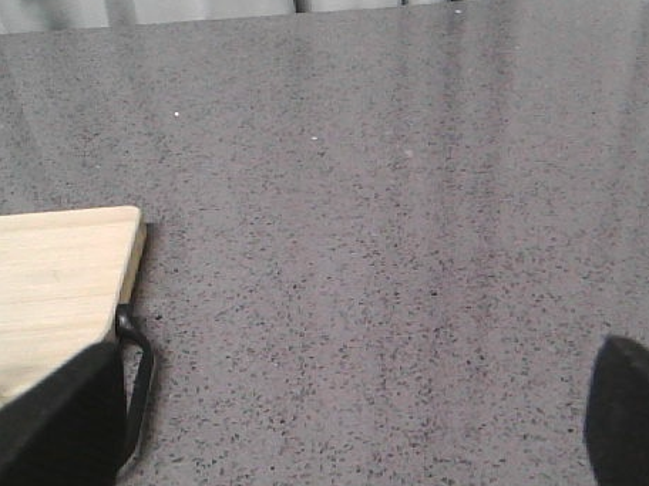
- the wooden cutting board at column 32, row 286 left/right from fingers (cm): left 17.4
- remaining gripper advance to the wooden cutting board (cm): 23.4
